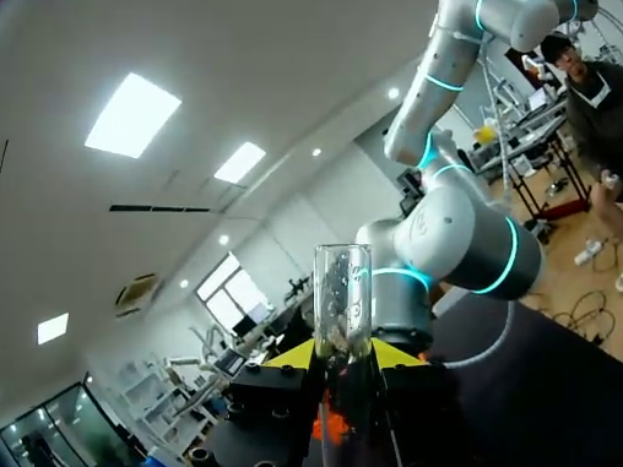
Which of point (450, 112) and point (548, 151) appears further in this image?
point (450, 112)

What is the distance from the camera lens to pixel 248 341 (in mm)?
5235

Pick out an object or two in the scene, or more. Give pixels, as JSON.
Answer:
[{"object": "test tube", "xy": [340, 304]}]

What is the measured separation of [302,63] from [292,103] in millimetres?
630

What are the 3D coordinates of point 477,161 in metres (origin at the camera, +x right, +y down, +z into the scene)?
(3.032, -1.396, 3.995)

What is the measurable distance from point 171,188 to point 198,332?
1709mm

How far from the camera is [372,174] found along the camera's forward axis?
16.794ft

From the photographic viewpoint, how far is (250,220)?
5032 millimetres

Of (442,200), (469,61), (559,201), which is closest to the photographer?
(442,200)

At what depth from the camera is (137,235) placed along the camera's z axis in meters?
2.585

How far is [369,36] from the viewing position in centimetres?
230.9

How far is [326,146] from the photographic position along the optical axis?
4.503 metres

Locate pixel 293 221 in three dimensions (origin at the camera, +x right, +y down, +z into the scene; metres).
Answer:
(-0.369, -0.253, 5.397)

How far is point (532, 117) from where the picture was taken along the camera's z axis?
2.084 metres

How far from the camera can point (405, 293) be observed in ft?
0.885

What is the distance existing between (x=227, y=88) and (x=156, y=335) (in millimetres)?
4839

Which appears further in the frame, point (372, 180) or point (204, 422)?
point (372, 180)

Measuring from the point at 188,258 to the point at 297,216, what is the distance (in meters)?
2.343
